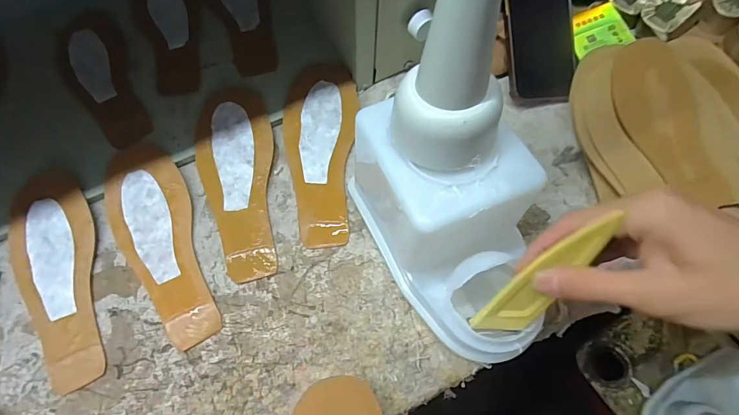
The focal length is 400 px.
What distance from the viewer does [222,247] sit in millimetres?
370

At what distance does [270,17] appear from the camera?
475mm

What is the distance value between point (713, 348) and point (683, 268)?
0.628 meters

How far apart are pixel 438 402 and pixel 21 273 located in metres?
0.819

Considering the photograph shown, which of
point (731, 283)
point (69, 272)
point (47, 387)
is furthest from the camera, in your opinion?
point (69, 272)

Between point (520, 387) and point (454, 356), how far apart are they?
10.16 inches

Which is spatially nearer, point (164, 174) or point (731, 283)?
point (731, 283)

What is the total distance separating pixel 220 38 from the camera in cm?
45.8

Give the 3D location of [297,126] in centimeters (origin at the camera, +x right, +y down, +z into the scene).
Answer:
(-7.8, -8.6, 41.9)

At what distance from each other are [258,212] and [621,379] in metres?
0.637

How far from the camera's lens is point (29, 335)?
0.325m

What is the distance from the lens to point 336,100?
42.9 centimetres

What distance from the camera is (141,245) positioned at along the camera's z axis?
1.190ft

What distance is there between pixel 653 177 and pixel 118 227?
0.500 metres

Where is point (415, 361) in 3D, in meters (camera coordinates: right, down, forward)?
(0.037, 0.128, 0.329)

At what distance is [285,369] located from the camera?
32.4 centimetres

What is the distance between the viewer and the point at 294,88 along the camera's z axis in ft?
1.418

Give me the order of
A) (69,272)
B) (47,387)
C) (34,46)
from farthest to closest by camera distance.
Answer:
(34,46) > (69,272) > (47,387)

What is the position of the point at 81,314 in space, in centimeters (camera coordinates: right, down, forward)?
(-26.0, 9.7, 33.5)

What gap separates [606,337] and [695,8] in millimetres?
485

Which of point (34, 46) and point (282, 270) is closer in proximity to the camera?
point (282, 270)

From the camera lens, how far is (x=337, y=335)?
13.31 inches

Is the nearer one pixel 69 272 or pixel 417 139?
pixel 417 139
